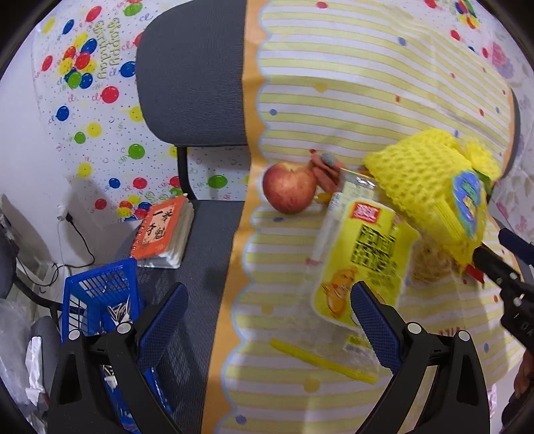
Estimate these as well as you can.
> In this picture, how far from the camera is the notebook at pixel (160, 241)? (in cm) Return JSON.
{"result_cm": 22.9}
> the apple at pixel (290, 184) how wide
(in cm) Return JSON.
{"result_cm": 7.2}
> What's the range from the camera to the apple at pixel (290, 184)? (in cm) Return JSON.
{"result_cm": 26.1}
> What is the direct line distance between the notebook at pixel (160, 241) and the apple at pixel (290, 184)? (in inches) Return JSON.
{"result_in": 7.1}
